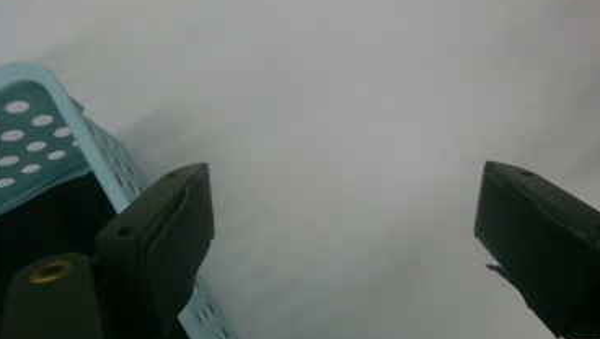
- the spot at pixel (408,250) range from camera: 9.0 in
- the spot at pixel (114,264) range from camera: 2.6 in
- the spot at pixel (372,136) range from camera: 9.5 in
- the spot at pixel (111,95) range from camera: 9.3 in
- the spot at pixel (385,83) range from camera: 9.9 in
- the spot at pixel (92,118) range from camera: 9.2 in
